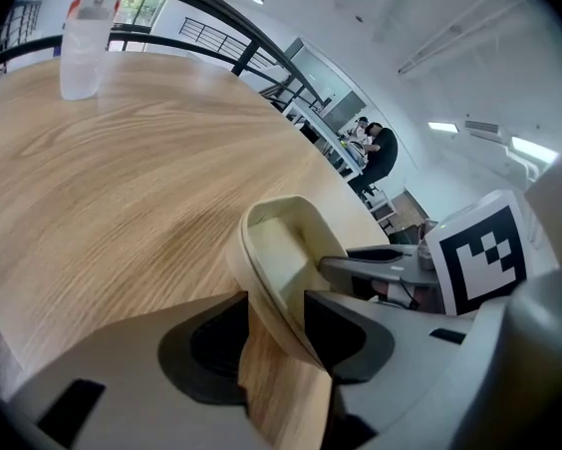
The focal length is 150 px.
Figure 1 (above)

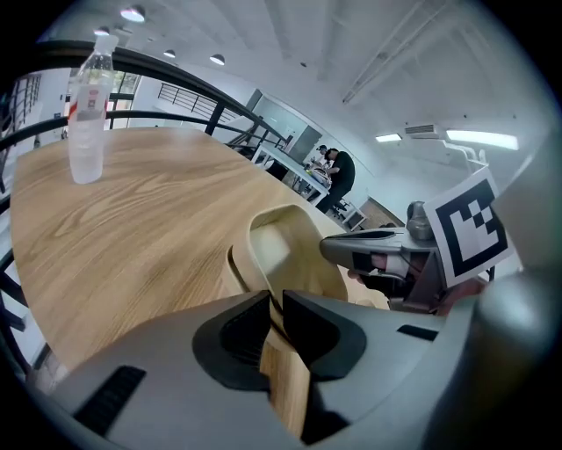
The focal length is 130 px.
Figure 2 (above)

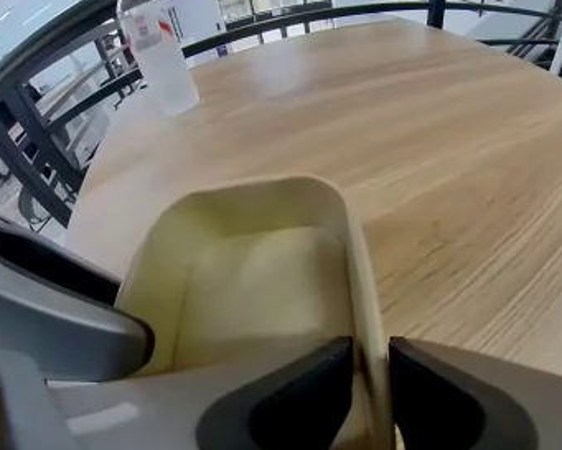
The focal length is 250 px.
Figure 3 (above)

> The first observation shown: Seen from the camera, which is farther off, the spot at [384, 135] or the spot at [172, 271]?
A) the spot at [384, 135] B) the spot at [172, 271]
A
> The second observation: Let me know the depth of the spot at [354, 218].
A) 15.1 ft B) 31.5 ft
A
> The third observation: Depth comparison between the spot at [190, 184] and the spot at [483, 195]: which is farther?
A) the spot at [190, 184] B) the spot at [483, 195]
A
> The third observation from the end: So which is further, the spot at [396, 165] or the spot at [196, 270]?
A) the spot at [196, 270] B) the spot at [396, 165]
B
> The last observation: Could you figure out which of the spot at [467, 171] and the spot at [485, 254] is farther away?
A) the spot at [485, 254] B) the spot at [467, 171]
B
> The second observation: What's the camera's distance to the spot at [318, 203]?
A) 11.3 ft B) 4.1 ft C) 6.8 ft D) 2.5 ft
C
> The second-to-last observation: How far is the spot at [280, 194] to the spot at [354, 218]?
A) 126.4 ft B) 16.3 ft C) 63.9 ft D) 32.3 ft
B
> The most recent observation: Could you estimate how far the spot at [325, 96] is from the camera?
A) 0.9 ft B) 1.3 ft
A
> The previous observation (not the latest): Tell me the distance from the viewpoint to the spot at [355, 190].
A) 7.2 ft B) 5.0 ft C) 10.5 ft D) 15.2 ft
D
